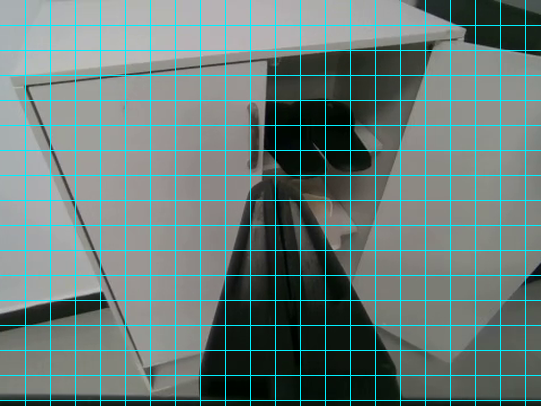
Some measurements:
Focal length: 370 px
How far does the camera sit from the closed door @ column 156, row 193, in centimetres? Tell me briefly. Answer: Estimated at 44 centimeters.
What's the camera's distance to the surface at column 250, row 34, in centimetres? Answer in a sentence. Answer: It's about 40 centimeters away.
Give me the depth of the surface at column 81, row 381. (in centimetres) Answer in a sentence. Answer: It's 83 centimeters away.
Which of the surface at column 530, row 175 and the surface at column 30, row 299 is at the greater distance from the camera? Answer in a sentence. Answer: My answer is the surface at column 30, row 299.
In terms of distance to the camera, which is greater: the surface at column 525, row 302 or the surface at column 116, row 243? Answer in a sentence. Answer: The farther one is the surface at column 525, row 302.
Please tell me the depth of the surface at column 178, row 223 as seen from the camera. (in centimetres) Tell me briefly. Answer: Close to 49 centimeters.
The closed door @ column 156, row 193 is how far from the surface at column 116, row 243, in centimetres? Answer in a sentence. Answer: My estimate is 9 centimeters.
